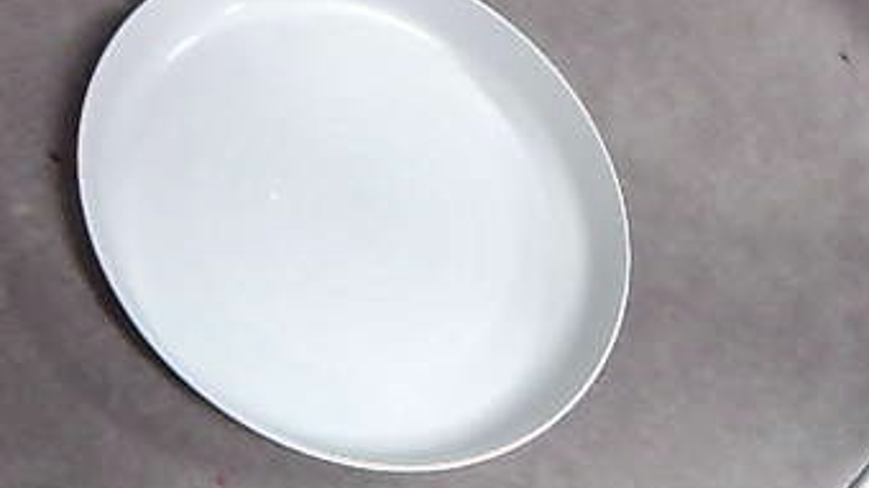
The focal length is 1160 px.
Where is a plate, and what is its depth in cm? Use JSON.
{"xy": [359, 223], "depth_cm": 38.8}
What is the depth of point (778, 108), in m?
0.50
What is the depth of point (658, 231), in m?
0.45
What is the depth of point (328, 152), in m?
0.39
